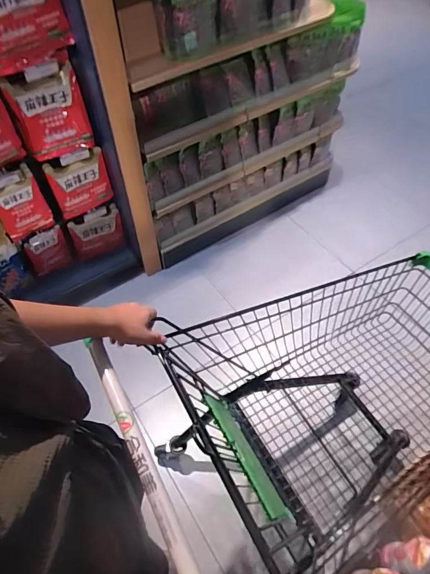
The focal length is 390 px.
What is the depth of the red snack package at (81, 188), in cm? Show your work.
Edge pixels: (52, 192), (108, 175)
Physical size ≈ 24.4 cm
Size in the image = sqrt((108 - 52)^2 + (192 - 175)^2) = 59 px
Depth = focal length * physical size / size in the image = 390 * 24.4 / 59 = 161.3 cm
